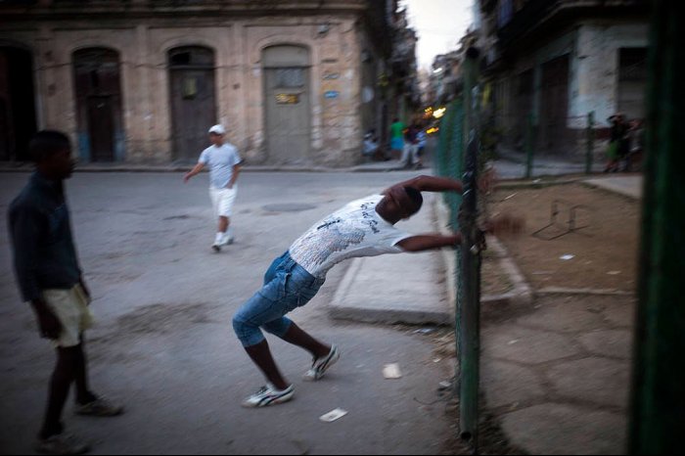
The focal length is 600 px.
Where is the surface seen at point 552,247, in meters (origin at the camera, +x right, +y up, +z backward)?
(2.55, -0.23, -7.28)

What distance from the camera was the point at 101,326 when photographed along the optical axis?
5383 millimetres

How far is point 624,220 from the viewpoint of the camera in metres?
8.39

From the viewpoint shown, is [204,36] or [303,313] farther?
[204,36]

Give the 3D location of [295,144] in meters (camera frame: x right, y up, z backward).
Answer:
(-1.77, 3.13, -22.44)

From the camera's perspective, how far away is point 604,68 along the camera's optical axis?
1927cm

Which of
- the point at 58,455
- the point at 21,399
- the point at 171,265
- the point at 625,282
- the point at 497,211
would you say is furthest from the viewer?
the point at 497,211

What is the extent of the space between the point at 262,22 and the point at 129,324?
18.2 meters

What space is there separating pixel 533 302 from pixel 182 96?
784 inches

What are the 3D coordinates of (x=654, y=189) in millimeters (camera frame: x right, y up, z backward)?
(981, 122, -1889)

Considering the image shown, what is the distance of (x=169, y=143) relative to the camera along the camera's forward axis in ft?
74.2

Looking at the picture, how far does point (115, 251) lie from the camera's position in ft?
27.9

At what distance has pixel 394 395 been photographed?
3.88m

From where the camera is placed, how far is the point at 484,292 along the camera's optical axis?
17.5 feet

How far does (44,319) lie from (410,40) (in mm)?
46460

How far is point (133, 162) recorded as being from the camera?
2275 centimetres

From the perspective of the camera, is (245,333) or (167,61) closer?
(245,333)

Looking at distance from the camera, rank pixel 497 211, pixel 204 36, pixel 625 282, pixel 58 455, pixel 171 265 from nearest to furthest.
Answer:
pixel 58 455
pixel 625 282
pixel 171 265
pixel 497 211
pixel 204 36

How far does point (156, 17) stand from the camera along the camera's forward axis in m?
22.0

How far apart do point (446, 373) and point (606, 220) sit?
5.41 metres

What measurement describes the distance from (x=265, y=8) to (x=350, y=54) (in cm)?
343

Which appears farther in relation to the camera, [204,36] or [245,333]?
[204,36]

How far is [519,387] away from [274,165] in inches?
749
